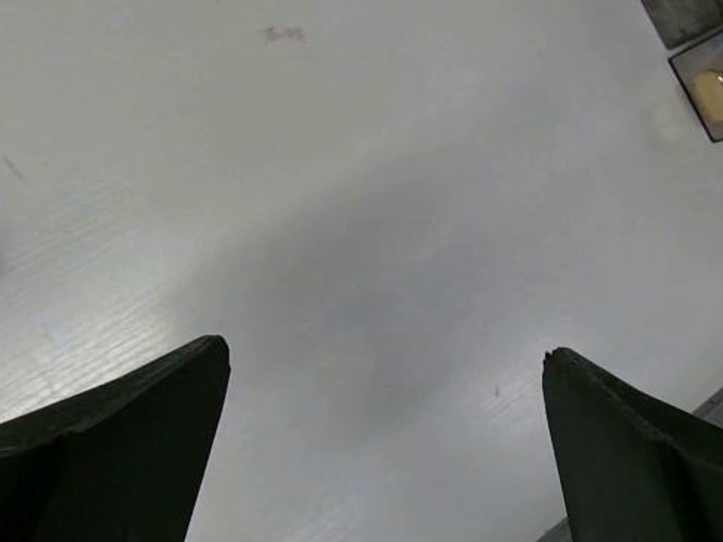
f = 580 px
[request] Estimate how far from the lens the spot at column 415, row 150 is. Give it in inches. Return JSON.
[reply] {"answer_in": 15.4}
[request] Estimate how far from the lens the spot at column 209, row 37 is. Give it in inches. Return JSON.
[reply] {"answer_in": 14.3}
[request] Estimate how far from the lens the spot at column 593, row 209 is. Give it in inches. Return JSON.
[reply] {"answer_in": 16.6}
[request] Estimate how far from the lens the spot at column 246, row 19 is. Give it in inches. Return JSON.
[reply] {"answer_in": 14.6}
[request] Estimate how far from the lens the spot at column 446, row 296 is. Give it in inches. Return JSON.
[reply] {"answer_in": 15.4}
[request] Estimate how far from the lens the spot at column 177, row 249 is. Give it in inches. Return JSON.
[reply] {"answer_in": 13.9}
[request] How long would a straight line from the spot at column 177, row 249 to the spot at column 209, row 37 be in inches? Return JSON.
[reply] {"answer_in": 5.1}
